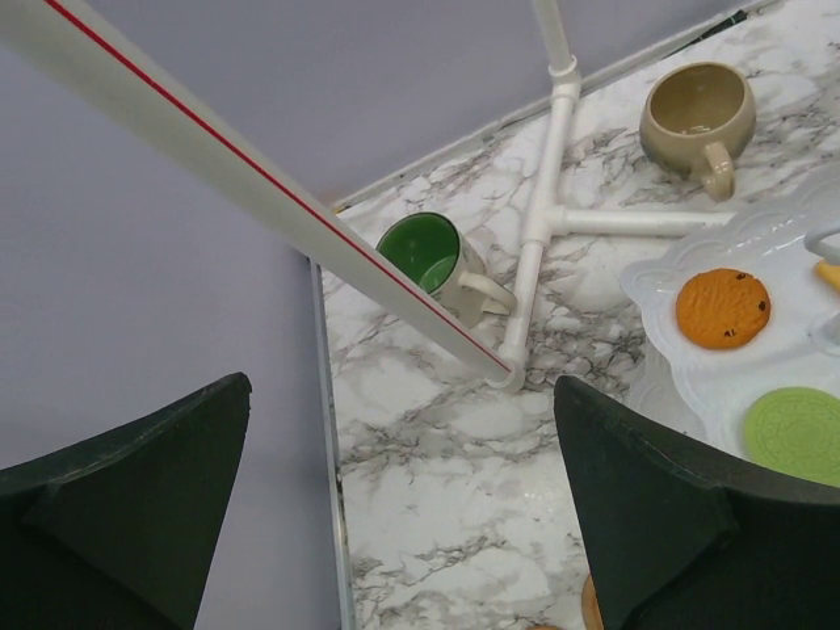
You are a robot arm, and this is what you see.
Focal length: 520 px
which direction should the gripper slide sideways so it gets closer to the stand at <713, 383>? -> Right
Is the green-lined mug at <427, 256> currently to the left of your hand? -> No
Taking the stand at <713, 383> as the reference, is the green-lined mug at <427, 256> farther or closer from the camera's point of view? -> Farther
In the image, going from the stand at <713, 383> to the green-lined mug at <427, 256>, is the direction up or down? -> Up
